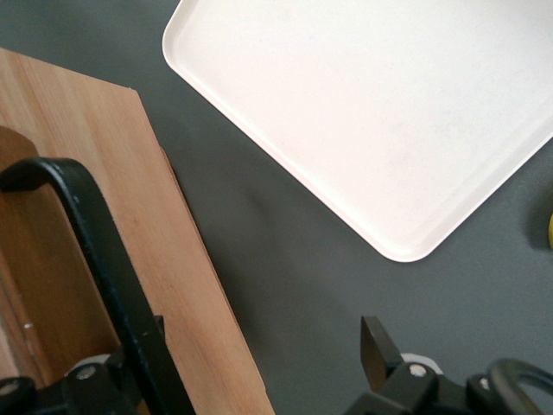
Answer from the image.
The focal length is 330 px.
Query: Depth difference? the surface at [320, 211] vs. the surface at [173, 194].
[A] 133 mm [B] 80 mm [C] 48 mm [D] 28 mm
Result: [A] 133 mm
Query: Let me know the depth of the surface at [230, 315].
[A] 236 mm [B] 492 mm [C] 113 mm [D] 1025 mm
Result: [A] 236 mm
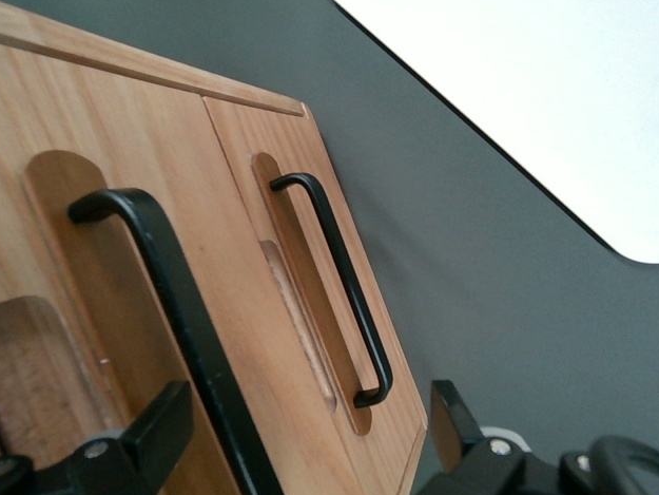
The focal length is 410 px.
Query: Let me know the depth of the surface at [84, 404].
[A] 131 mm [B] 68 mm [C] 252 mm
Result: [A] 131 mm
